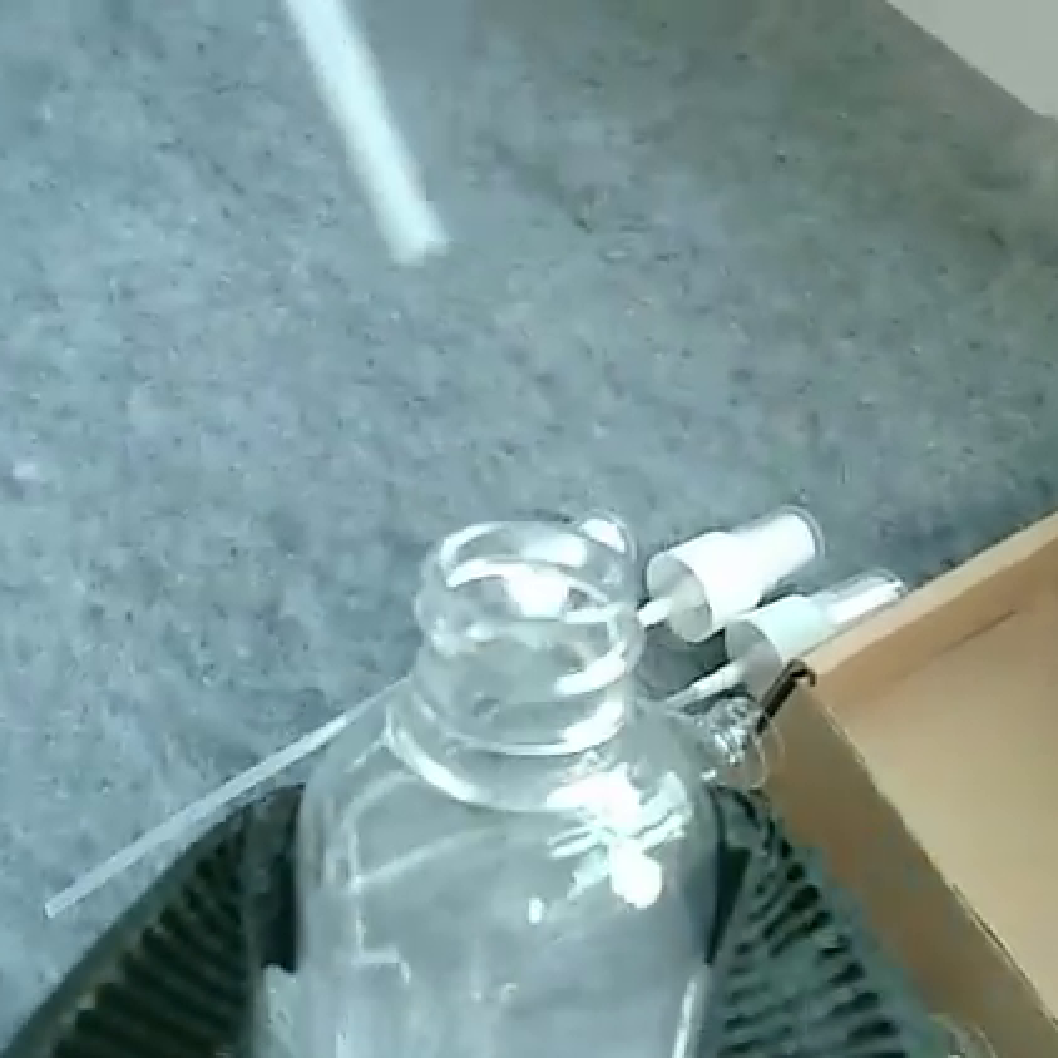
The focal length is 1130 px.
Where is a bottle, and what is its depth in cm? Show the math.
Location: (510, 838)
Edges: (299, 862), (713, 862)
Size in the image = 713 − 299 = 414 px
Physical size ≈ 4.2 cm
Distance = focal length × physical size ÷ size in the image = 1130 × 4.2 ÷ 414 = 11.5 cm
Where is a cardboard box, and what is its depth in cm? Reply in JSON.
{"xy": [1039, 826], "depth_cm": 25.9}
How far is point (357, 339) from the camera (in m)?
0.303
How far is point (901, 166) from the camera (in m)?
0.392
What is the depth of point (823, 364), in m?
0.331
